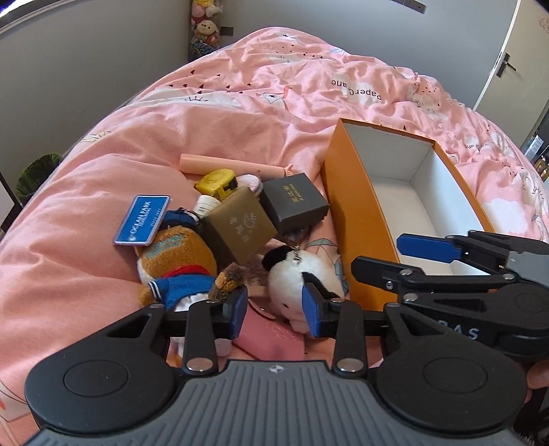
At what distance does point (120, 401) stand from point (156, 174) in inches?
10.47

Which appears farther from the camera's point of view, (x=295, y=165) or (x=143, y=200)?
(x=295, y=165)

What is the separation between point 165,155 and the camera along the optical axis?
0.317 m

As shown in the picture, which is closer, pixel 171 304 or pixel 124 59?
pixel 171 304

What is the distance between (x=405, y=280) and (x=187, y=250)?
6.05 inches

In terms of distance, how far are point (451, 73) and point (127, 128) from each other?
92.01 inches

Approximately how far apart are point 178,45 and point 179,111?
74.63 inches

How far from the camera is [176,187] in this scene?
27.4 centimetres

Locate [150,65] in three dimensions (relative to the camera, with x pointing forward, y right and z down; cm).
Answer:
(140.9, -90.3, -118.3)

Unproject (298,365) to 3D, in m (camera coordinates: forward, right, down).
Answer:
(0.061, 0.006, 0.036)

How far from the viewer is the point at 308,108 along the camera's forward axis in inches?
21.25

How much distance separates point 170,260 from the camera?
0.586 feet

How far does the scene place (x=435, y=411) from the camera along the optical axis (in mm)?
37

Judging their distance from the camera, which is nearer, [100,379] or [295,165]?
[100,379]

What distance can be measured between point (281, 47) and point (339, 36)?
119.9 cm

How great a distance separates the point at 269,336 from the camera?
0.709 feet

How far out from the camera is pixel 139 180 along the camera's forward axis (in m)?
0.237

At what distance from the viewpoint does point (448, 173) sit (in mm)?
375

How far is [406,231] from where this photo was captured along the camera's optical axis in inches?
15.98

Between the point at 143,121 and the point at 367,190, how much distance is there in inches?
12.45

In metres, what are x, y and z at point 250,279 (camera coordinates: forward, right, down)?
(0.286, -0.028, 0.057)

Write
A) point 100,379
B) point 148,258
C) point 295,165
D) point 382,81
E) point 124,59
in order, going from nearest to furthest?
point 100,379
point 148,258
point 295,165
point 382,81
point 124,59

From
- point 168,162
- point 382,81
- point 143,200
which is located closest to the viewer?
point 143,200
